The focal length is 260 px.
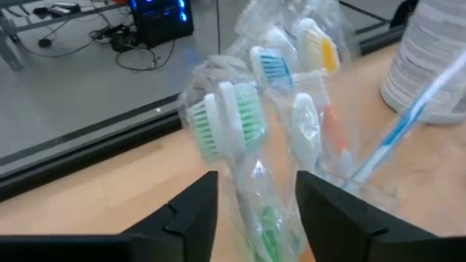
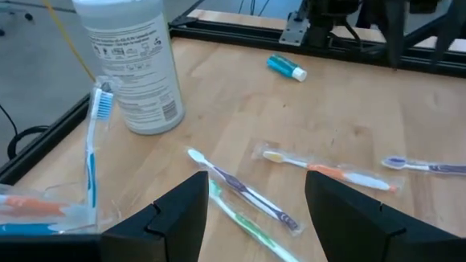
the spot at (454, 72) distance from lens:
0.51m
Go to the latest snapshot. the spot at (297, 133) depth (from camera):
0.43m
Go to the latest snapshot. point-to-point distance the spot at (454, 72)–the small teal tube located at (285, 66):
0.33m
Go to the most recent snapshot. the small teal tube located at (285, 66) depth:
0.53m
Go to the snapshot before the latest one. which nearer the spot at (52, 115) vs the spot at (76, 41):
the spot at (52, 115)
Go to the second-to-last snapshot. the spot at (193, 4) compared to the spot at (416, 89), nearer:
the spot at (416, 89)
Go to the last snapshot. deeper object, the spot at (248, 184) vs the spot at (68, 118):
the spot at (68, 118)
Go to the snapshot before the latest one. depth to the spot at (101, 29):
2.45m
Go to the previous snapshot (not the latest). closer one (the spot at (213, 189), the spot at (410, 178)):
the spot at (213, 189)
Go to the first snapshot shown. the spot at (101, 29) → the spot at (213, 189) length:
2.84m
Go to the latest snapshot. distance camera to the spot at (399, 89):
0.50m
